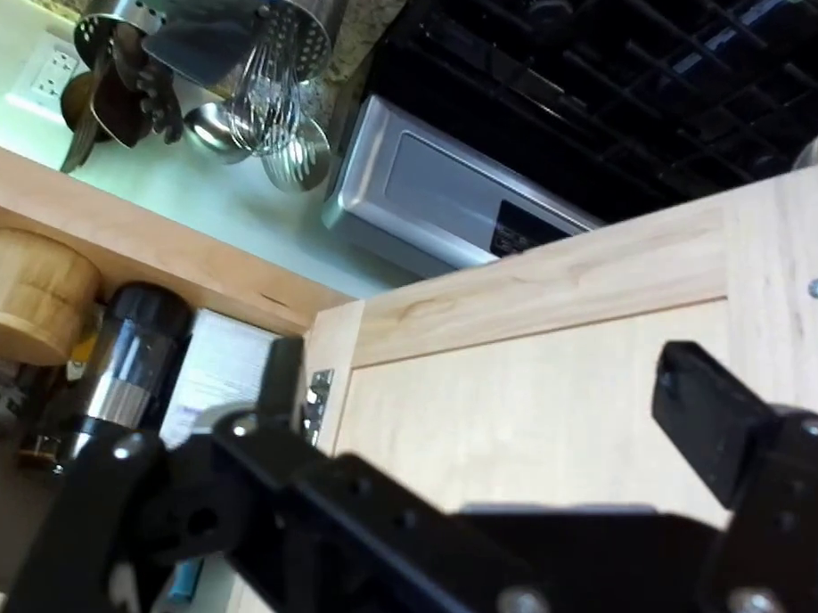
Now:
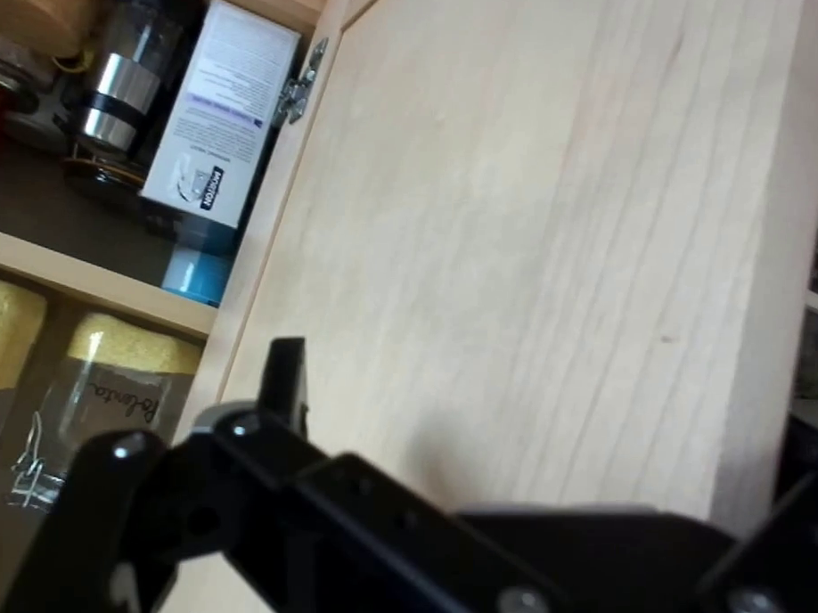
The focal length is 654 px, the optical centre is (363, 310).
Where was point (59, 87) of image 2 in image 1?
[23, 379]
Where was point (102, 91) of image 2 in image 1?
[92, 414]
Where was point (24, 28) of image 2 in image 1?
[7, 345]
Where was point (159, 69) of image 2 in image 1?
[149, 383]
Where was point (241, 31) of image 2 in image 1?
[228, 340]
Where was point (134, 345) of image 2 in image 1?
out of view
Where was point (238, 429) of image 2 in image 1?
on the gripper
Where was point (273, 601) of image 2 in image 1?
on the gripper
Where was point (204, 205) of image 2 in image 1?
hidden
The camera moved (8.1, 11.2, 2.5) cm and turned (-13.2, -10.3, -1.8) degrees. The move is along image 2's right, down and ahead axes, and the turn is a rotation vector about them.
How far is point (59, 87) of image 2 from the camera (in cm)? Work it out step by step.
Same point in image 1: (23, 379)
Lens distortion: small
Without the rotation = (23, 379) rotated by (13.2, 10.3, 1.8) degrees = (161, 219)
Disparity in y = 219 - 87 = 132 px
Pixels from centre = 219 - 310 = -91 px
Depth = (focal length * move down - pixels from centre * move ahead) / disparity = (654 * 11.2 - (-91) * 2.5) / 132 = (7324.8 - (-227.5)) / 132 = 7552.3 / 132 = 57.2 cm
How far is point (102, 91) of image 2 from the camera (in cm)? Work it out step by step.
Same point in image 1: (92, 414)
Lens distortion: small
Without the rotation = (92, 414) rotated by (13.2, 10.3, 1.8) degrees = (223, 254)
Disparity in y = 254 - 91 = 163 px
Pixels from centre = 254 - 310 = -56 px
Depth = (focal length * move down - pixels from centre * move ahead) / disparity = (654 * 11.2 - (-56) * 2.5) / 163 = (7324.8 - (-140)) / 163 = 7464.8 / 163 = 45.8 cm
